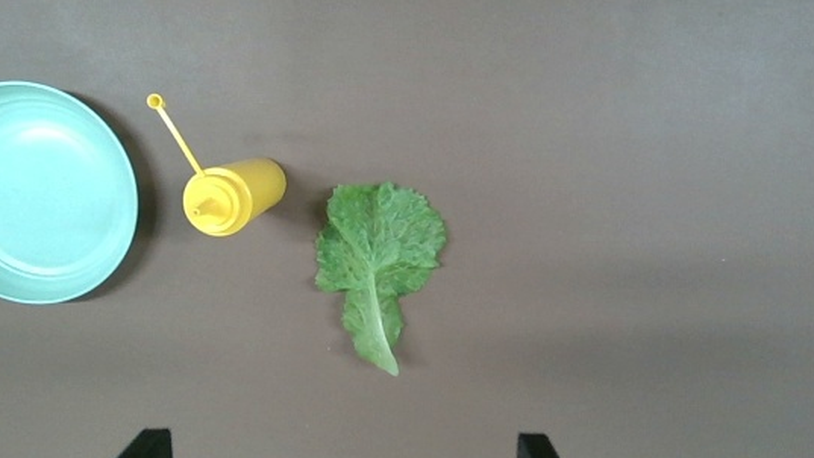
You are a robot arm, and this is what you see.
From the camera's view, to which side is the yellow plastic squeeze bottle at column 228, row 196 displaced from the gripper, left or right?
left

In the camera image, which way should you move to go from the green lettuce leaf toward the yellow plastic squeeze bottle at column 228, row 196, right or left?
left

